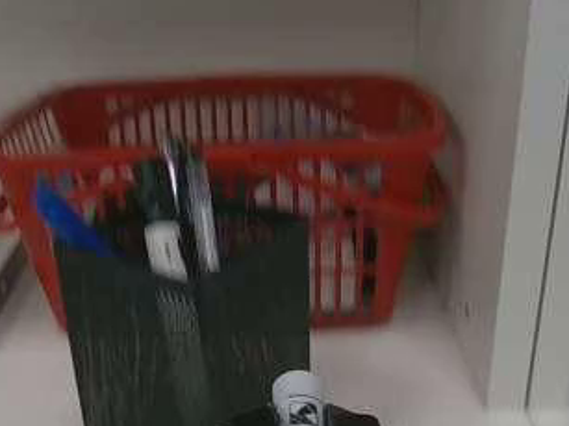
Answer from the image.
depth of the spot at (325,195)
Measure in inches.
13.8 in
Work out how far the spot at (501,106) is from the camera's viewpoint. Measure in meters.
0.308 m
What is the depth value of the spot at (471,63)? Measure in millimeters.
357 mm
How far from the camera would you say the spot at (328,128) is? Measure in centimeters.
51.4 cm
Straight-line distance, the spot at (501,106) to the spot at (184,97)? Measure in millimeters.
255 mm
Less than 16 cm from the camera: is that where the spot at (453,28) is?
Nope
